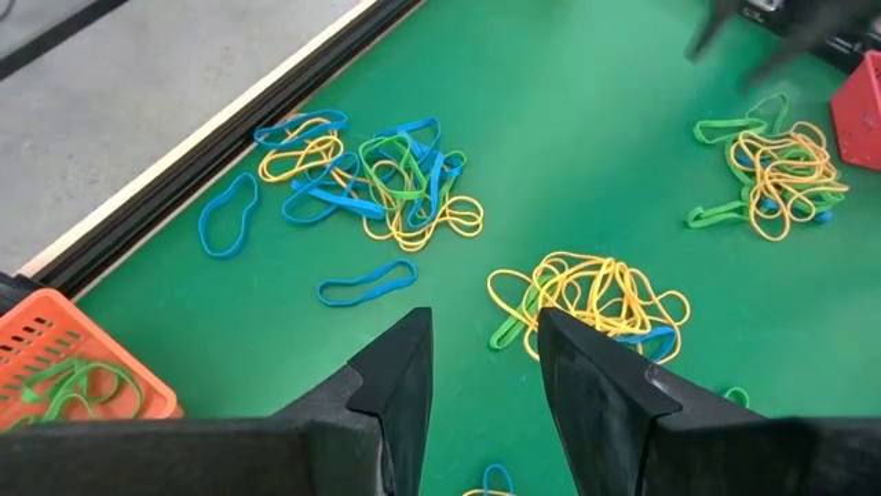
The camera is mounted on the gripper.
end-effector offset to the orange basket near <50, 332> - left 25.8 cm, down 8.7 cm, forward 14.5 cm
